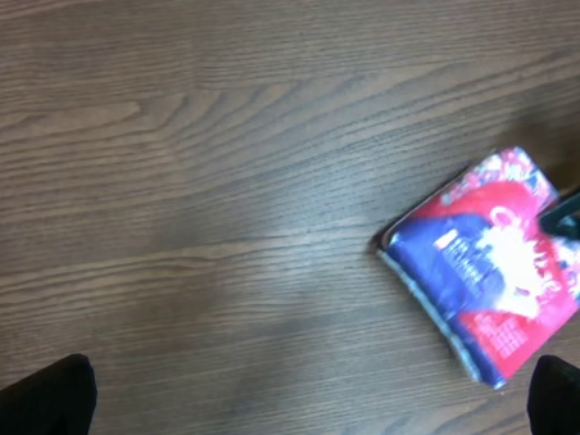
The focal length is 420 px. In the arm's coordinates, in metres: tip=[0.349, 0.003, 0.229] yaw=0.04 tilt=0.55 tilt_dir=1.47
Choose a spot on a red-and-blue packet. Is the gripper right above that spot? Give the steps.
Red-and-blue packet: pixel (501, 280)
Spot straight below the gripper: (279, 300)
Offset right in the image ≈ 0.160 m
Offset up in the image ≈ 0.018 m
Image right, in the arm's axes = (cos(yaw), sin(yaw)) = (cos(0.04), sin(0.04)) = (0.999, 0.040)
Image up, in the arm's axes = (-sin(yaw), cos(yaw)) = (-0.040, 0.999)
Move = offset right × image right + offset up × image up = 0.160 × (0.999, 0.040) + 0.018 × (-0.040, 0.999) = (0.159, 0.024) m
Target = tip + move = (0.349, 0.003) + (0.159, 0.024) = (0.508, 0.027) m
Distance to move = √(0.159² + 0.024²) = 0.161 m
Lined up (within 0.02 m)? 0.161 ≥ 0.02, so no
